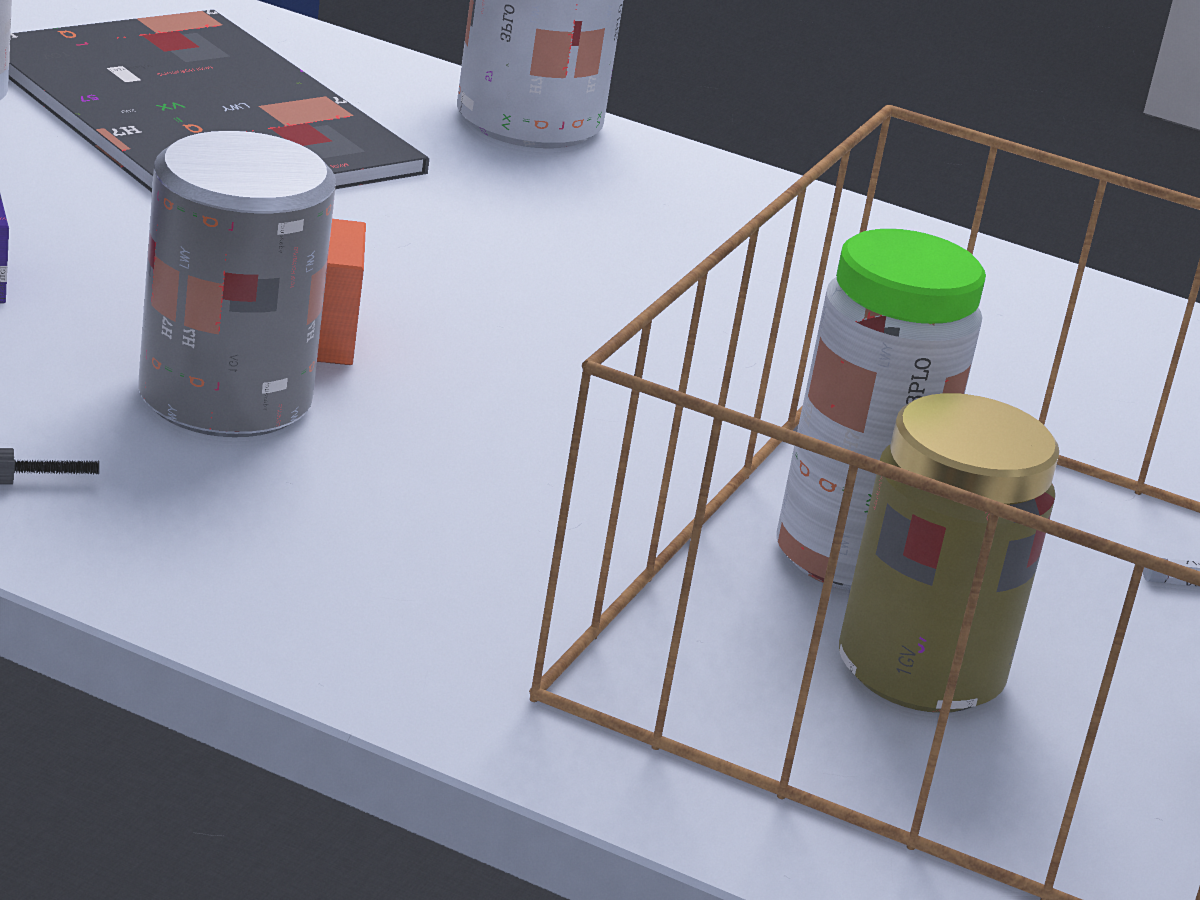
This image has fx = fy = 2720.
what depth is the can @ x=235, y=282 at
[feet] Tell me briefly.
The can @ x=235, y=282 sits about 3.6 feet away.
Depth check: is the book @ x=193, y=91 in front of the jar @ x=871, y=372 from the camera's point of view?
no
Work out how far the jar @ x=871, y=372 is from the can @ x=235, y=282. [feet] Tell me briefly.
I'd say 0.8 feet.
Distance of point x=228, y=789 from the lens? [feet] Tell me briefly.
It's 7.8 feet away.
Which one is closer up, point x=1190, y=38 or point x=1054, y=602? Tell me briefly.
Point x=1054, y=602, it seems.
